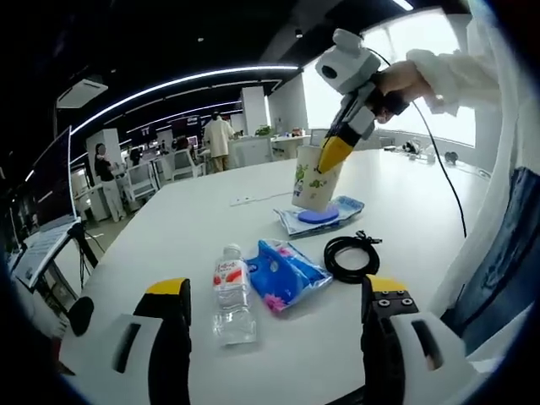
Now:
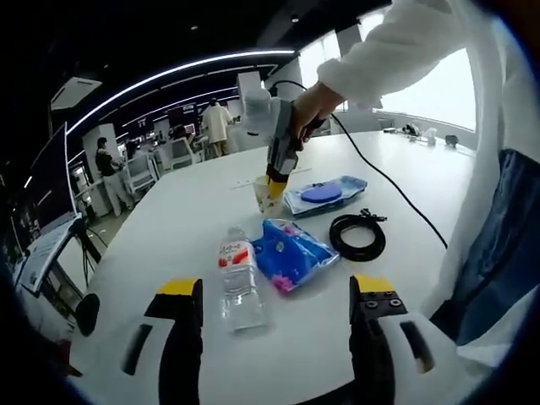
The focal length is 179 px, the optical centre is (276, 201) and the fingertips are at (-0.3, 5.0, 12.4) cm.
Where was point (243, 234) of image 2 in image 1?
[238, 253]
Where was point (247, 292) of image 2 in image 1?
[238, 310]
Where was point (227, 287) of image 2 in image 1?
[220, 303]
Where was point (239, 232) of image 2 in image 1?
[234, 252]
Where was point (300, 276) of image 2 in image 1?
[292, 296]
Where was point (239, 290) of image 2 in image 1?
[231, 307]
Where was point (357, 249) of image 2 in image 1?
[350, 272]
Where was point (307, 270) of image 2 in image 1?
[299, 291]
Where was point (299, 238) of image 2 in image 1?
[293, 259]
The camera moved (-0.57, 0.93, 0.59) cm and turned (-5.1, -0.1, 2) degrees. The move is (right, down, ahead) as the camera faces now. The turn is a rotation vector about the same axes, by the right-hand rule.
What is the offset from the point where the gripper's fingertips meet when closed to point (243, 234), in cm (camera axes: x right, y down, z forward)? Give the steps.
Match in image 1: (238, 253)
Lens distortion: small
Without the rotation = (238, 253) rotated by (5.1, 0.1, -2) degrees = (241, 237)
Parallax in y = 237 − 234 = 3 px, too small to triangulate
Estimated depth ≈ 28.5 cm
Right of the camera ≈ -5.3 cm
Down from the camera ≈ 5.5 cm
From the fingertips = (right, down, depth) − fingertips = (-5.3, 5.5, 28.5) − (-0.3, 5.0, 12.4) = (-5.0, 0.5, 16.1) cm
Would the fingertips close on that exact spot? no
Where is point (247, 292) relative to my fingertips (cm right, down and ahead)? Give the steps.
Match in image 1: (238, 310)
Lens distortion: too large to triangulate
Estimated depth ≈ 18.3 cm
Right of the camera ≈ -3.3 cm
Down from the camera ≈ 10.5 cm
From the fingertips = (right, down, depth) − fingertips = (-3.3, 10.5, 18.3) − (-0.3, 5.0, 12.4) = (-3.0, 5.5, 5.9) cm
Would the fingertips close on that exact spot? no
